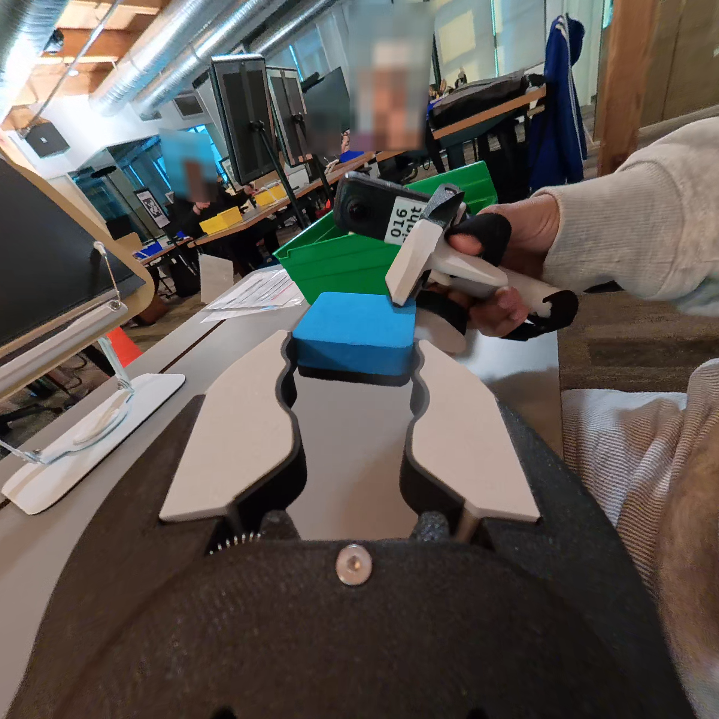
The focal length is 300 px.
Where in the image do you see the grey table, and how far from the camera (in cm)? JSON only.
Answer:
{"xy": [241, 334], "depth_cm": 54.0}

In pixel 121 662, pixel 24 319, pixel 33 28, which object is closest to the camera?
pixel 121 662

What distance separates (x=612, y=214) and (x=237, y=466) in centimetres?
28.0

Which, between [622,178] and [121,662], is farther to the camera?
[622,178]

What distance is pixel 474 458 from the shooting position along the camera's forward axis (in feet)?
0.237

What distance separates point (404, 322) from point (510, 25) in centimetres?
725.7

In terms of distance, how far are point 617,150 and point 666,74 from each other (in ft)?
5.231

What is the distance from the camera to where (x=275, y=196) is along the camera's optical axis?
2.604 meters

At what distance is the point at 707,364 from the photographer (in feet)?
0.855

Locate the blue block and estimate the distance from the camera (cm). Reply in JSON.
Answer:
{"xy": [353, 326], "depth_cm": 13.0}

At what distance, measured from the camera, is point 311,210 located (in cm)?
324.5

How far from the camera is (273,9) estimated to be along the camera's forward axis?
168.69 inches

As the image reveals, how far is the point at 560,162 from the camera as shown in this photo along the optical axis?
1.535 metres

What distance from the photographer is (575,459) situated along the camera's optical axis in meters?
0.254

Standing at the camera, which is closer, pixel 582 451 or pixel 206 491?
pixel 206 491

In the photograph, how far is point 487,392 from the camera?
0.093m

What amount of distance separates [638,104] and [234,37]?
5665 mm

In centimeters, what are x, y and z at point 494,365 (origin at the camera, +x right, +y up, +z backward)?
(11.9, -0.5, -26.7)

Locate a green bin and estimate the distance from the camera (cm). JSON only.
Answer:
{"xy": [350, 257], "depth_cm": 41.4}

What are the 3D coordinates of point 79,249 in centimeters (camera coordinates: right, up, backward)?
(-35.1, 13.8, -37.8)
